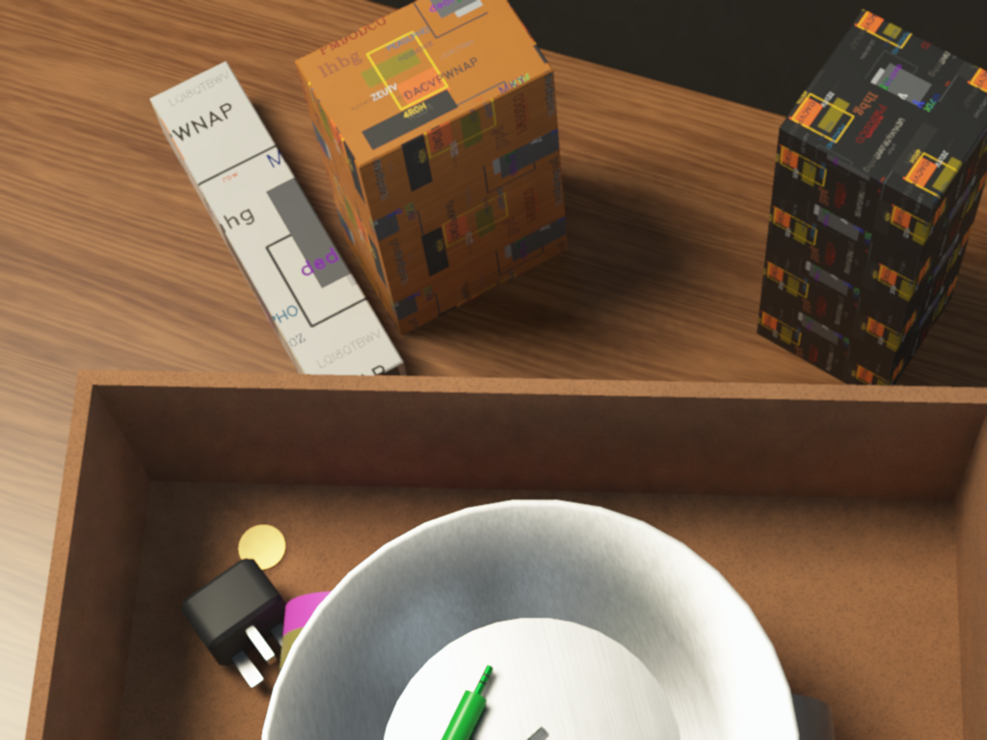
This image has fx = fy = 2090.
Prompt: How far from the camera would you say the plug located at 467,710 is in millimetres?
Response: 872

Prompt: Estimate depth: pixel 321,360. (Unit: millimetres)
Response: 1001

Prompt: Depth to the box located at 440,151, please. (Unit: millimetres)
Response: 913

